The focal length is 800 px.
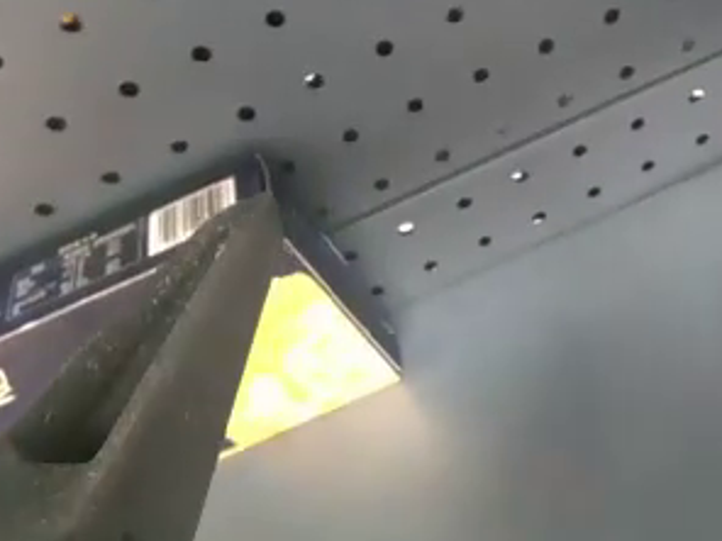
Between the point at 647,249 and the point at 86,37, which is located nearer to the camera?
the point at 86,37

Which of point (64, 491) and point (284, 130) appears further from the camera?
point (284, 130)

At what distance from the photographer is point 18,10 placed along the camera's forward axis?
23.6 centimetres

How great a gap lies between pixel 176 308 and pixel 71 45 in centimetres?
16.7

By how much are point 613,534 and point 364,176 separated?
0.496 ft

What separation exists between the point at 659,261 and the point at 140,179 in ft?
0.629

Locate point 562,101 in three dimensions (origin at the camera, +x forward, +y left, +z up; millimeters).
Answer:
(288, -74, 62)

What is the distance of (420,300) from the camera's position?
1.133 ft

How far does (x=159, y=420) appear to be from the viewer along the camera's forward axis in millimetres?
92

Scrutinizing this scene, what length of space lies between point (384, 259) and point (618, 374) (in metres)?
0.103

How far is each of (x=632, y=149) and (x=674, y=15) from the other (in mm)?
58

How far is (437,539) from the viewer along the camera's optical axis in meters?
0.279

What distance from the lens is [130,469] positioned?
86mm

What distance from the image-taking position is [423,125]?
0.287m

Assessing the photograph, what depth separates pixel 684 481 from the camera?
253mm

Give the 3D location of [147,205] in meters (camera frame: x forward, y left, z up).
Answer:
(0.279, 0.066, 0.021)

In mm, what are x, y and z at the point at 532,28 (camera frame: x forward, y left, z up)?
(265, -58, 82)

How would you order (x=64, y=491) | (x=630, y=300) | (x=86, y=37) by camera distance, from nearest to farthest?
(x=64, y=491)
(x=86, y=37)
(x=630, y=300)

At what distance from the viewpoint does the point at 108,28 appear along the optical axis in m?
0.243

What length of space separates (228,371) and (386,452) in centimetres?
20.6

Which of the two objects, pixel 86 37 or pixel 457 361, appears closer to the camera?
pixel 86 37

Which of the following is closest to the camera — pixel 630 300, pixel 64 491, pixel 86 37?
pixel 64 491

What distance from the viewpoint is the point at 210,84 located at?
0.262 m
